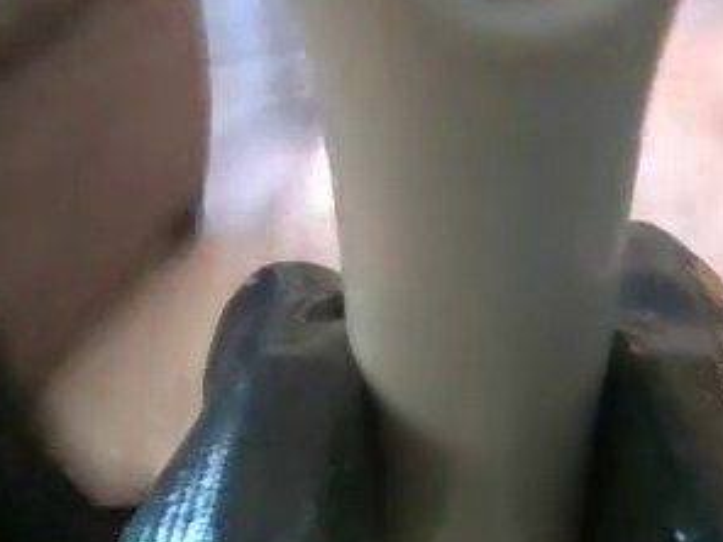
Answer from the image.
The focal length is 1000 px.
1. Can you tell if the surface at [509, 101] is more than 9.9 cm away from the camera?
Nope.
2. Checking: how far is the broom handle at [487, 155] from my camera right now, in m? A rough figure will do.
Approximately 0.06 m.
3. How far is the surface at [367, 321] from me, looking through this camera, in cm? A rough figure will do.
Approximately 7 cm.
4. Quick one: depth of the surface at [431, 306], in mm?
Approximately 68 mm.
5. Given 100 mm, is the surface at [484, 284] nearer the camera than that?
Yep.
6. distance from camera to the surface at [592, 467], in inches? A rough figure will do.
Approximately 3 in.
